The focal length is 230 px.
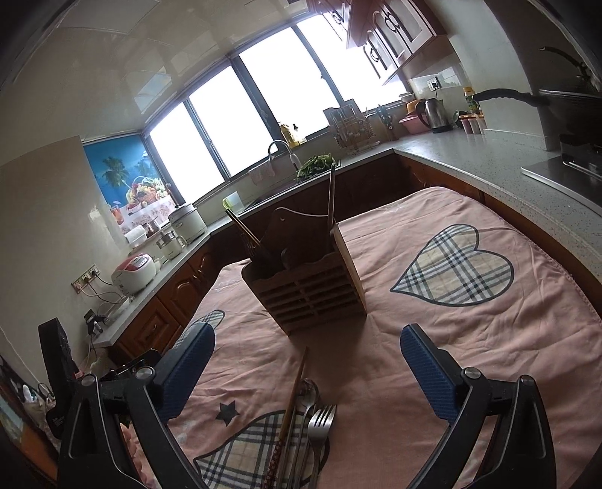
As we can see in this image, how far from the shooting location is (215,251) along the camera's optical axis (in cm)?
170.1

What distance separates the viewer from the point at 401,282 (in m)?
0.358

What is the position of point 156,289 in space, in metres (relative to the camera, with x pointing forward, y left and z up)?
(1.106, 0.846, -0.177)

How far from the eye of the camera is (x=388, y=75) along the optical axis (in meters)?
1.193

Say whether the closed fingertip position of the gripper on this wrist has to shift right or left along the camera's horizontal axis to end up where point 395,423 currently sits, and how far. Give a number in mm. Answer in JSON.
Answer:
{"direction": "right", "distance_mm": 89}

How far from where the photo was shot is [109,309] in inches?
44.09

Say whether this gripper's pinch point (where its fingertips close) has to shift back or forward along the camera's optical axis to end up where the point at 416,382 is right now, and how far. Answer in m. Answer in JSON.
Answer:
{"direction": "forward", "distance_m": 0.073}

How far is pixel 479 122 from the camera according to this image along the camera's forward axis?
2.188ft

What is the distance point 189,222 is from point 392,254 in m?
1.748

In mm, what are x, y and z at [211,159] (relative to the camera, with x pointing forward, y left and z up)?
(2144, 994, 1037)

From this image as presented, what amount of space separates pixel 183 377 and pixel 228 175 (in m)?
2.443

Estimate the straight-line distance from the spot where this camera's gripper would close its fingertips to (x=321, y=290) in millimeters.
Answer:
201

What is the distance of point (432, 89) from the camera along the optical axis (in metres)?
1.172

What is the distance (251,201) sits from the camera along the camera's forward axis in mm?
2036

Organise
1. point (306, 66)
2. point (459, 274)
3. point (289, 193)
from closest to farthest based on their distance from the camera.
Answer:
point (459, 274), point (289, 193), point (306, 66)

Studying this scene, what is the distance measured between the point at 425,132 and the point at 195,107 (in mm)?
2214

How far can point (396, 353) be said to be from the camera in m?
0.252

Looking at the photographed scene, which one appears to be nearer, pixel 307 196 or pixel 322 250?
pixel 322 250

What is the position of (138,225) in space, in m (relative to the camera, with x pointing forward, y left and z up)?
(1.758, 1.580, 0.308)

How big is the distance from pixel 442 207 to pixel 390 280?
26.1cm

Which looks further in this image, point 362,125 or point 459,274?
point 362,125

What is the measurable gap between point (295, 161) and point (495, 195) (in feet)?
5.282

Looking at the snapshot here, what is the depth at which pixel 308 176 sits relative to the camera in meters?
1.551

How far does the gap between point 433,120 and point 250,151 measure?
1.672 metres

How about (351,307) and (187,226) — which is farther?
(187,226)

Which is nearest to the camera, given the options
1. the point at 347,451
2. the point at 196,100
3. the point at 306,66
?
the point at 347,451

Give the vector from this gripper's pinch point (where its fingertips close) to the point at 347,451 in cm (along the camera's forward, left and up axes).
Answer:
(4.3, -4.2, -16.1)
